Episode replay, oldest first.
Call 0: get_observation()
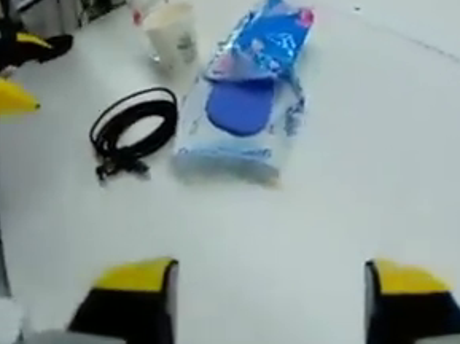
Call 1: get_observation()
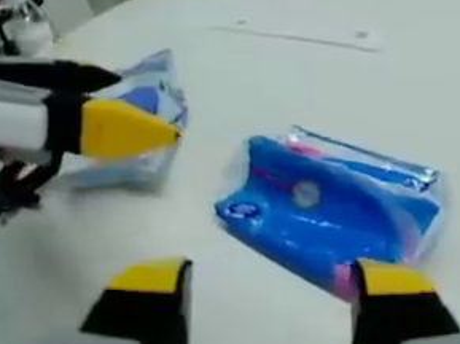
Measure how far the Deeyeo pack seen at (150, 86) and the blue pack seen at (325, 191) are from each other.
About 25.7 cm.

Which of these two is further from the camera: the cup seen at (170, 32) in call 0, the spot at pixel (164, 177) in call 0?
The more distant is the cup seen at (170, 32) in call 0.

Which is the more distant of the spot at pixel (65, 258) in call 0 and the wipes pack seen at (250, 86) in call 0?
The wipes pack seen at (250, 86) in call 0 is more distant.

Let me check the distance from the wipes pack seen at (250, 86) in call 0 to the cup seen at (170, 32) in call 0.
12.5 cm

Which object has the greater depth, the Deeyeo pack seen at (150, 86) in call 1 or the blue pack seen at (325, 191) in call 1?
I'd go with the Deeyeo pack.

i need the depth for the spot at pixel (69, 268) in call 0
Roughly 28.6 cm.

